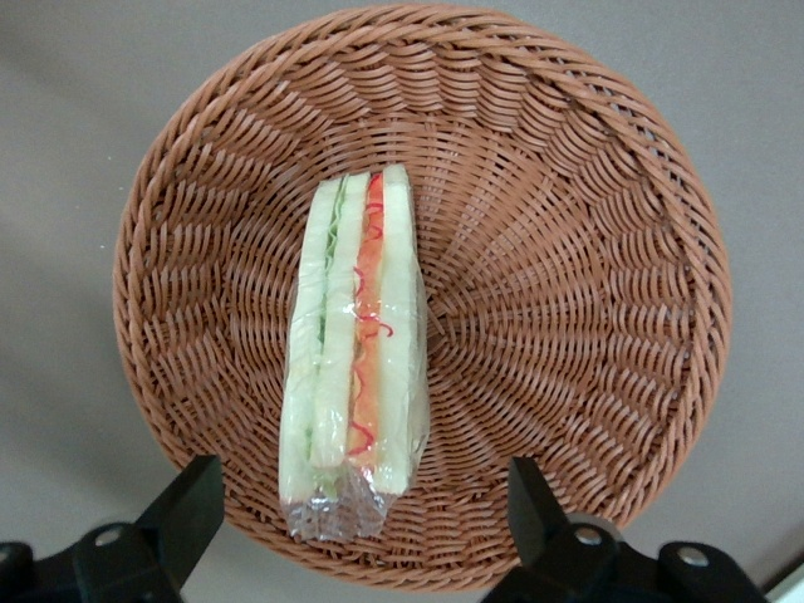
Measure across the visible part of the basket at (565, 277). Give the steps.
Real size ≈ 28.9 cm
Opposite edges: (146, 416), (694, 171)
Size in the image = √((694 - 146)² + (416 - 171)²) = 600 px
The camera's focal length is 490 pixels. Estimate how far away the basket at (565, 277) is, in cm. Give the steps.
Depth = focal length × real size / size in the image = 490 × 28.9 / 600 = 23.6 cm
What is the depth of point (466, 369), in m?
0.277
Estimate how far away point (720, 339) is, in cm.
21.4
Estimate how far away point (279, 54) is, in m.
0.204
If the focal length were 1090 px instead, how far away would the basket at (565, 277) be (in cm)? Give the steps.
Depth = focal length × real size / size in the image = 1090 × 28.9 / 600 = 52.5 cm
